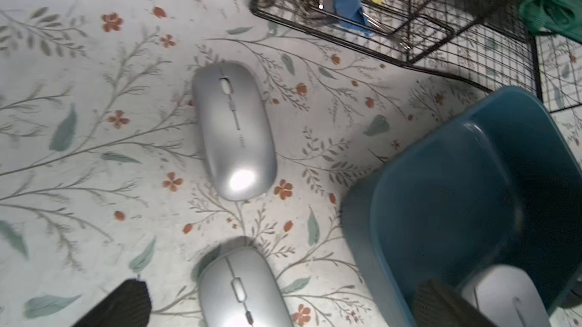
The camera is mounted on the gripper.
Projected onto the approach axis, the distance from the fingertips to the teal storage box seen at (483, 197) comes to 18.8 centimetres.
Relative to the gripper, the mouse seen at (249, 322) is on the left.
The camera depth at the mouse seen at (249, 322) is 20.0 centimetres.
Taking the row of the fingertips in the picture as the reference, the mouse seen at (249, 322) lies below it.
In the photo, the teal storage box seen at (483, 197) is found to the right of the gripper.
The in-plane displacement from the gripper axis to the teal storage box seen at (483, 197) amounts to 22.8 centimetres right and 11.6 centimetres down.
